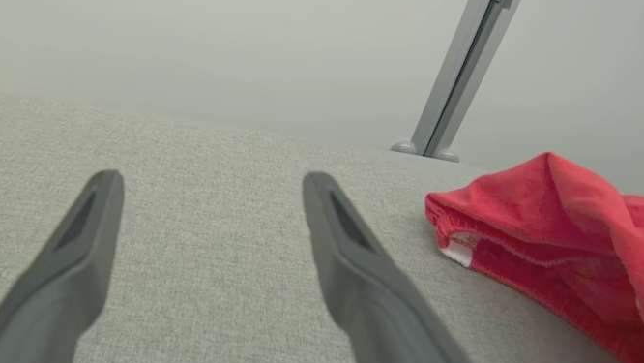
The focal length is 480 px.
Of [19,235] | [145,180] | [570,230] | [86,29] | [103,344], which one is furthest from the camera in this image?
[86,29]

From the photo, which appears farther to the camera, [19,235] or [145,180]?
[145,180]

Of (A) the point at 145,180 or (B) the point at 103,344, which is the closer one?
(B) the point at 103,344

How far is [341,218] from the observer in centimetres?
9.2

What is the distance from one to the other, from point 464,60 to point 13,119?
0.61 m

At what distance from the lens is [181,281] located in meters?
0.26

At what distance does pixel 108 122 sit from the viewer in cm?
39.6

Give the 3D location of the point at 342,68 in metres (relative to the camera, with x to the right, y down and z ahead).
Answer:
(0.029, -0.168, 0.716)

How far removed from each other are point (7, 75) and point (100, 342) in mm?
652

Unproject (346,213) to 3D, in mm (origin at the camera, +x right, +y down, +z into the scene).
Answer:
(4, 6, 91)

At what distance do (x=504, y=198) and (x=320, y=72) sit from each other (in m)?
0.46

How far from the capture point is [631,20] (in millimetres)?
715

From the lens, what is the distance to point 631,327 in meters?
0.30

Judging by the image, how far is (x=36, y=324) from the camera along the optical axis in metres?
0.06

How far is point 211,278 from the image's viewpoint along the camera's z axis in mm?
265

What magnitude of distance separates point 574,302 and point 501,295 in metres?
0.04

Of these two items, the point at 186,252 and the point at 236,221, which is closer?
the point at 186,252

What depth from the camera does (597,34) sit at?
72.2cm

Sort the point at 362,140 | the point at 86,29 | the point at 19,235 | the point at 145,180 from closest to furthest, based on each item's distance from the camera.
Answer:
the point at 19,235 → the point at 145,180 → the point at 86,29 → the point at 362,140

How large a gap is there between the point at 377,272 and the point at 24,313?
0.176 feet

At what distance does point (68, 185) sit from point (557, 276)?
318mm

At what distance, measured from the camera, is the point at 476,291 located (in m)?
0.32

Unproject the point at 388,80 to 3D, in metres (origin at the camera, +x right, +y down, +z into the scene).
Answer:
(0.096, -0.150, 0.735)
